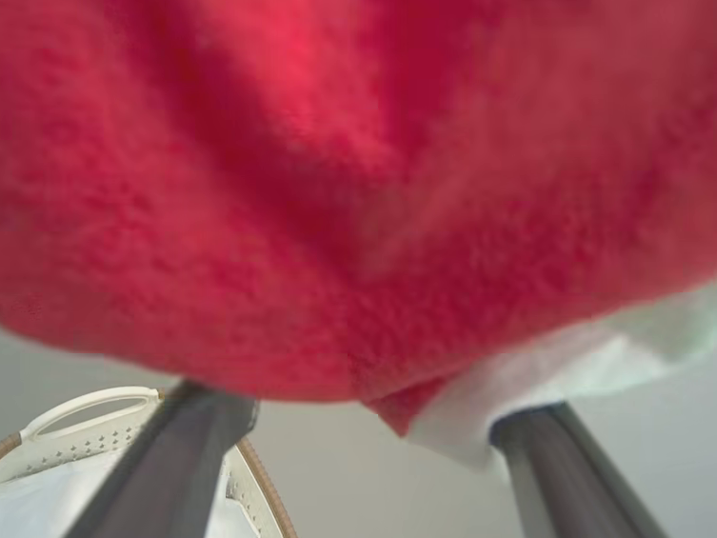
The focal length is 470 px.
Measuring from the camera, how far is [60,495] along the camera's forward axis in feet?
1.411

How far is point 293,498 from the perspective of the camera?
1.954 ft

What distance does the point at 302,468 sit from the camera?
24.72 inches

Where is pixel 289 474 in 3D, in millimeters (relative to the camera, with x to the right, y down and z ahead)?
(-91, 272, 614)

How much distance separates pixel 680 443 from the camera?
56.8 centimetres

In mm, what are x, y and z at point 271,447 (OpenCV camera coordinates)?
(-117, 241, 628)

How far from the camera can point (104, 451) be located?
47.8cm

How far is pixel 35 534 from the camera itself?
403mm

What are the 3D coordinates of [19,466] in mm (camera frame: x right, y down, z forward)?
(-320, 187, 425)

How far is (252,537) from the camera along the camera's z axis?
1.457ft

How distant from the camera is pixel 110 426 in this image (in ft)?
1.574

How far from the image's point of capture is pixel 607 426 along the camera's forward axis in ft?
2.038
